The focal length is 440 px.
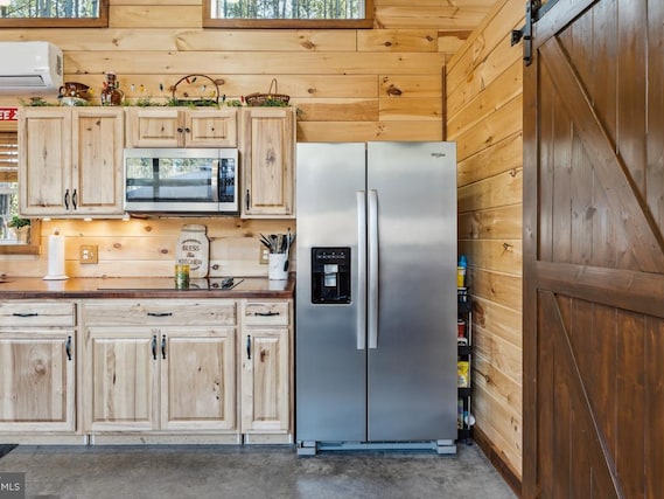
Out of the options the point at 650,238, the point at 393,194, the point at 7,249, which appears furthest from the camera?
the point at 7,249

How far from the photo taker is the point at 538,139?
74.8 inches

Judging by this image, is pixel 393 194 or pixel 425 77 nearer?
pixel 393 194

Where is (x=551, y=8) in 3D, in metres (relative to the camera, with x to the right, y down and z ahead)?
(0.88, -0.97, 1.82)

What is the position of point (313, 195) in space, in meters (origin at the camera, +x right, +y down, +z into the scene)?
(-0.10, -0.29, 2.43)

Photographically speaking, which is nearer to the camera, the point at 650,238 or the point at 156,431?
the point at 650,238

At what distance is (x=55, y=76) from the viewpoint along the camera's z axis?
2.99 m

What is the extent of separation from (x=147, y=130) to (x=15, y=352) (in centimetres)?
150

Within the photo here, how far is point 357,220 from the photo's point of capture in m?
2.41

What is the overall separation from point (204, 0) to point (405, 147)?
1.93m

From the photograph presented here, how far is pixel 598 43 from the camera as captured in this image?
1.53 m

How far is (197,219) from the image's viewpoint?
313 centimetres

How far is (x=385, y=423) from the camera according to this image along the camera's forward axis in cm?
244

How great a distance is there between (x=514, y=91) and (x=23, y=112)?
9.49ft

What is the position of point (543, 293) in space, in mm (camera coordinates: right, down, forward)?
(873, 184, 1873)

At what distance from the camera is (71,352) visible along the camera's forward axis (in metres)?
2.43

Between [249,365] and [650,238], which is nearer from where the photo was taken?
[650,238]

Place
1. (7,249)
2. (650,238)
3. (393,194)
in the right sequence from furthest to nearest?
(7,249) > (393,194) > (650,238)

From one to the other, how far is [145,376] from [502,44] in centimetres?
259

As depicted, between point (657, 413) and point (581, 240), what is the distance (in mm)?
595

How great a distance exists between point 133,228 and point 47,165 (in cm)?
65

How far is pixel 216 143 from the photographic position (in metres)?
2.81

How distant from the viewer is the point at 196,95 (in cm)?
316
